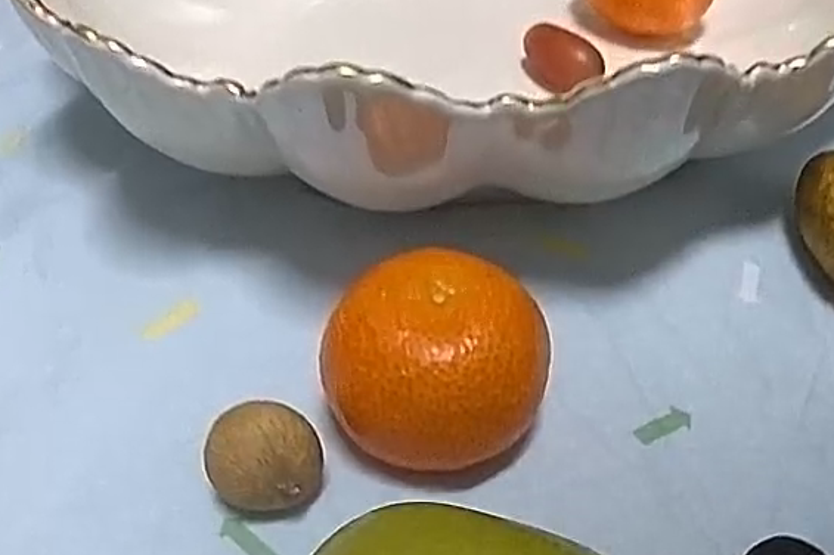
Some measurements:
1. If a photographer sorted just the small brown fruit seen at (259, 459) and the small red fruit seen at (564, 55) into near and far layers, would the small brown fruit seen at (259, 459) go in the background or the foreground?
The foreground.
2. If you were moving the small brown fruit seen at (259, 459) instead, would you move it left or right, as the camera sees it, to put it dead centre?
Right.
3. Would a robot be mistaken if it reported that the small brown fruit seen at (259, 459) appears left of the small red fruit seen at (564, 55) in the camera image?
No.
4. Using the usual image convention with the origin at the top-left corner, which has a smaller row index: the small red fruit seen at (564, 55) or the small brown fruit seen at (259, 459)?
The small red fruit.
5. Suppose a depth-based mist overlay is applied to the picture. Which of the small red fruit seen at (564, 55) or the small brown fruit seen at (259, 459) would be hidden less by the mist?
The small brown fruit.
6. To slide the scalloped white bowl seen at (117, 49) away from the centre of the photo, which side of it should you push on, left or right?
Right.
